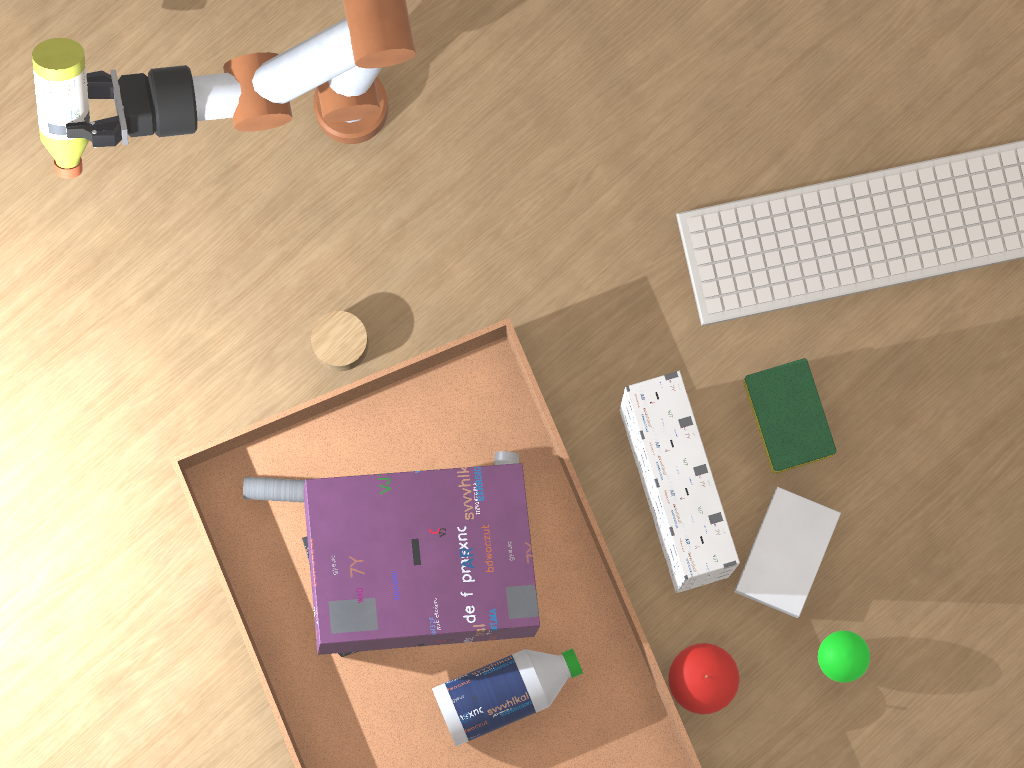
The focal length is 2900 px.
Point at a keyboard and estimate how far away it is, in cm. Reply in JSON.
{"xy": [856, 233], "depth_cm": 324.5}
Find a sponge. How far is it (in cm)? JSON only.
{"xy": [789, 416], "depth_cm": 319.7}
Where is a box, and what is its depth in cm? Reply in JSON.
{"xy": [678, 482], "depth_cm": 304.2}
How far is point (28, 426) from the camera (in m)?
3.226
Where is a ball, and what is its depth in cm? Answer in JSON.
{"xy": [843, 656], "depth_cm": 312.9}
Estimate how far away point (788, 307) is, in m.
3.241
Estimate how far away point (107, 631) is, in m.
3.190
